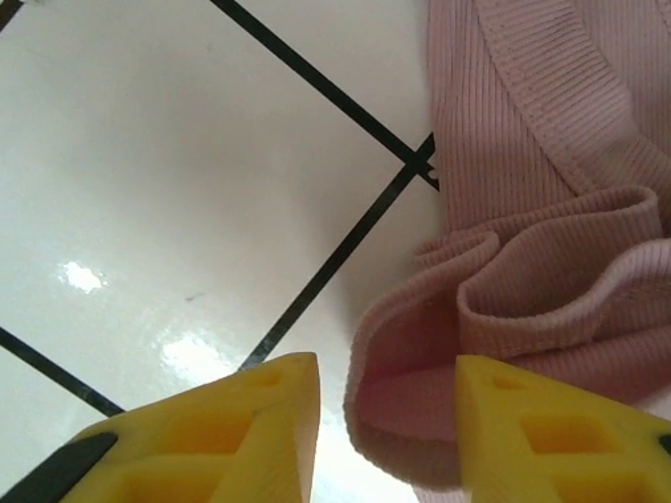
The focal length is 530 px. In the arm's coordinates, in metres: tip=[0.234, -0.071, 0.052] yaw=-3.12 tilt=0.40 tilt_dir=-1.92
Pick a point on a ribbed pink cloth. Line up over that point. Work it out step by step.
Ribbed pink cloth: pixel (617, 8)
Spot straight below the gripper: (364, 320)
Error right in the picture ≈ 0.070 m
Error up in the picture ≈ 0.079 m
Picture right, in the arm's axes = (cos(yaw), sin(yaw)) = (cos(-3.12), sin(-3.12)) = (-1.000, -0.022)
Picture up, in the arm's axes = (-sin(yaw), cos(yaw)) = (0.022, -1.000)
Move = error right × picture right + error up × picture up = 0.070 × (-1.000, -0.022) + 0.079 × (0.022, -1.000) = (-0.068, -0.081) m
Goal = tip + move = (0.234, -0.071) + (-0.068, -0.081) = (0.166, -0.152) m
Distance to move = √((-0.068)² + (-0.081)²) = 0.106 m
Lined up before moving (within 0.02 m)? 0.106 ≥ 0.02, so no
